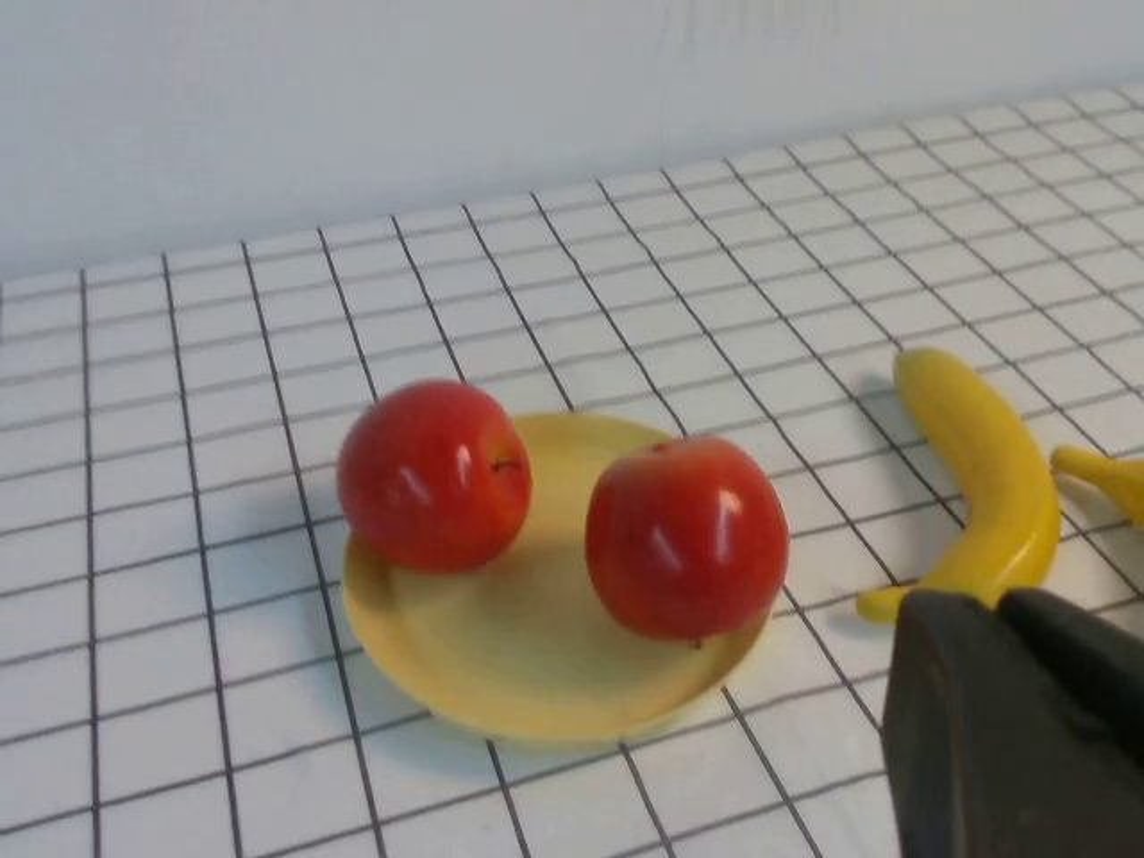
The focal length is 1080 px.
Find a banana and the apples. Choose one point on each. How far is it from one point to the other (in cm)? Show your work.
Banana: at (978, 485), depth ≈ 46.6 cm
Apples: at (433, 472), depth ≈ 42.4 cm
Gap in the image plane ≈ 22.9 cm
Depth gap = 46.6 - 42.4 = 4.2 cm
Total distance = √(gap in the image plane² + depth gap²) = √(22.9² + 4.2²) = 23.3 cm
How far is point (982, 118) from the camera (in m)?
0.765
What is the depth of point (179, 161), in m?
0.655
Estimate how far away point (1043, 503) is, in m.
0.450
